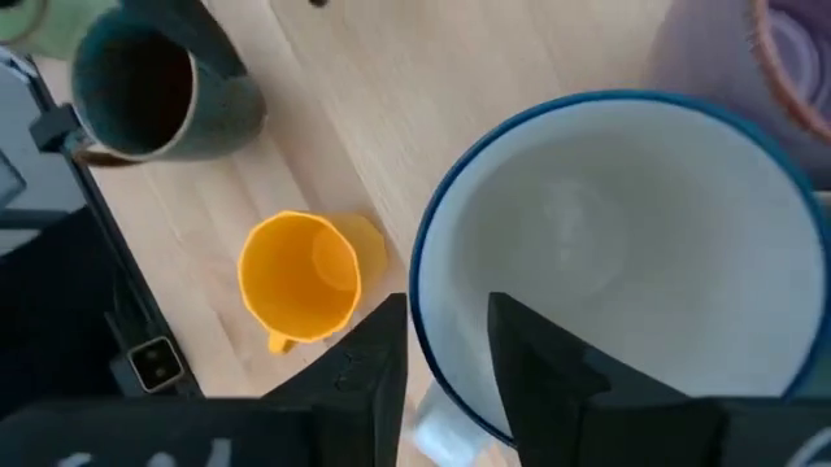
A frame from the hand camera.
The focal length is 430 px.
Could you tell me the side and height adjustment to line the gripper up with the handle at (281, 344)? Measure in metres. left 0.106 and down 0.125
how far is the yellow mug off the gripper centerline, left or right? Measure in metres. left 0.097
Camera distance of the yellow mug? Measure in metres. 0.369
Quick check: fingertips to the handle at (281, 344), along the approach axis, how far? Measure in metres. 0.162
